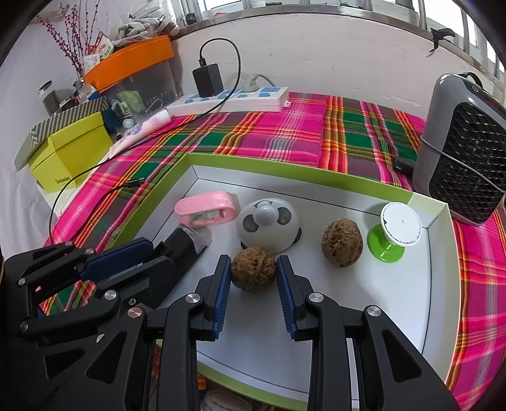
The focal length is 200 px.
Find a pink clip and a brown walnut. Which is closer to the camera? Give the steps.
Pink clip: at (207, 208), depth ≈ 14.3 cm
Brown walnut: at (253, 269), depth ≈ 10.6 cm
Comparison: 10.6 < 14.3
Closer: brown walnut
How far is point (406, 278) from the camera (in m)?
0.102
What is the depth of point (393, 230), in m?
0.096
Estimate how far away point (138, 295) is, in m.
0.085
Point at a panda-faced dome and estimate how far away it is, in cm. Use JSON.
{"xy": [269, 226], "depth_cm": 12.9}
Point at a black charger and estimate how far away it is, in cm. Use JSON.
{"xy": [208, 80], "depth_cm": 29.8}
